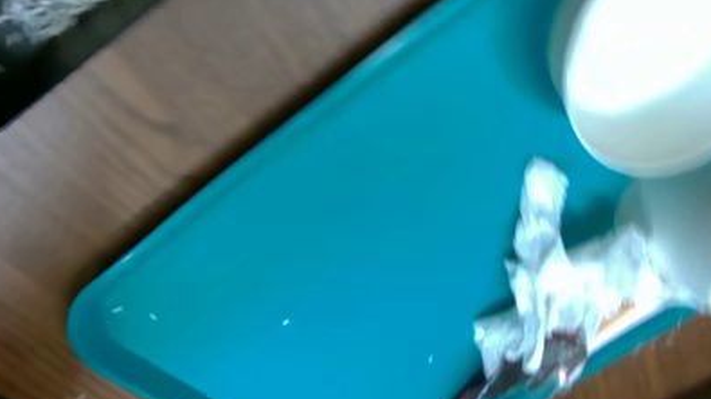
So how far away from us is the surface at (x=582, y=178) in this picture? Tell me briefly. Estimated at 0.341 m.
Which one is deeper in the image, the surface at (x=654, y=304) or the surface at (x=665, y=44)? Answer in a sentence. The more distant is the surface at (x=654, y=304).
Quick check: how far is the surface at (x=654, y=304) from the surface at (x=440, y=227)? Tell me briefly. Somewhere around 0.187 m.
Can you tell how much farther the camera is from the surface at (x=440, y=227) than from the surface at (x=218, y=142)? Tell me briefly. 0.049 m more distance.
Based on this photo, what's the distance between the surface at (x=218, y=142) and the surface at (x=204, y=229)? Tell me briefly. Best guess: 0.051 m.
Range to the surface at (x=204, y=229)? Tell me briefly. Around 0.315 m.
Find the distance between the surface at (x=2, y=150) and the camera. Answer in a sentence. It's about 0.277 m away.
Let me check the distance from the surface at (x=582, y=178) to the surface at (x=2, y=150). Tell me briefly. 0.304 m
